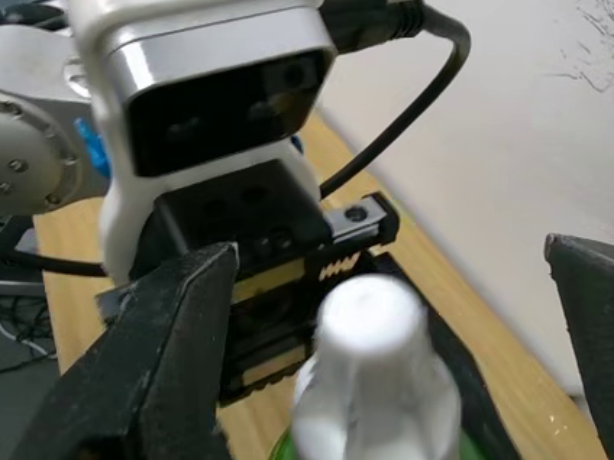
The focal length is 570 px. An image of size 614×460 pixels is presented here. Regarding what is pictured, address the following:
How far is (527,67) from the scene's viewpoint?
304mm

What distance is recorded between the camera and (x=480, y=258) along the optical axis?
0.419 meters

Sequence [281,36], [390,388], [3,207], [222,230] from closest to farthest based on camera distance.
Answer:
[390,388] < [281,36] < [222,230] < [3,207]

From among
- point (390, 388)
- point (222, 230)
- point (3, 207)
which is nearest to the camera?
point (390, 388)

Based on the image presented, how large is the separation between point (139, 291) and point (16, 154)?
13.2cm

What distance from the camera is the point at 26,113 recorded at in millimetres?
185

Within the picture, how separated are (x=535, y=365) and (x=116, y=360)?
375 millimetres

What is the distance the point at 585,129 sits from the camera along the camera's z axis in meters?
0.282

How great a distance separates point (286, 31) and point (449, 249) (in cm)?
37.9

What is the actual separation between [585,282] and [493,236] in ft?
1.039

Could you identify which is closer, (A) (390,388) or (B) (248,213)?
(A) (390,388)

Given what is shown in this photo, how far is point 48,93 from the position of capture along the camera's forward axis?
0.609 ft

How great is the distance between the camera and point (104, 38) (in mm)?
96

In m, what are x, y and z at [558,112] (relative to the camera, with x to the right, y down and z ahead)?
(0.136, -0.064, 0.296)

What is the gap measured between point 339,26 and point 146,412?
0.295ft

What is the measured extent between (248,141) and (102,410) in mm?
76

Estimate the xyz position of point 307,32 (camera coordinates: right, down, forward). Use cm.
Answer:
(0.0, -3.6, 10.1)

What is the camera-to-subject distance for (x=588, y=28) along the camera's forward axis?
0.259 m

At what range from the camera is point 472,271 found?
1.426 feet

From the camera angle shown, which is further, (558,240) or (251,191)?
(251,191)

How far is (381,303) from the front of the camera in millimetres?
79

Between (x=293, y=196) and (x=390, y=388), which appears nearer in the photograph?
(x=390, y=388)

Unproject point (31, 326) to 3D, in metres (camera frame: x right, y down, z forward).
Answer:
(-0.552, 0.192, 1.187)
